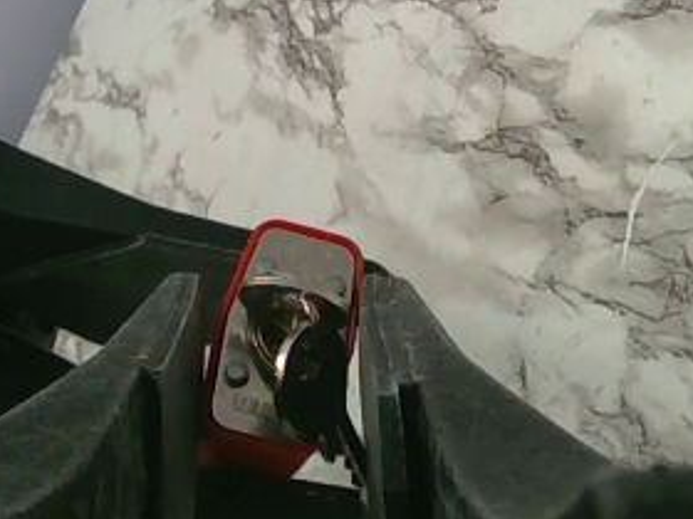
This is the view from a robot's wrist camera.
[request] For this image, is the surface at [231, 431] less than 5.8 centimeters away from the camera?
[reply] no
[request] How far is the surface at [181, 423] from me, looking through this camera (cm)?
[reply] 11.2 centimeters
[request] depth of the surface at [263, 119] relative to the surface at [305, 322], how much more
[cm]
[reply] 33.5 centimeters
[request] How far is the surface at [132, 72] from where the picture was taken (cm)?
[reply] 60.9 centimeters
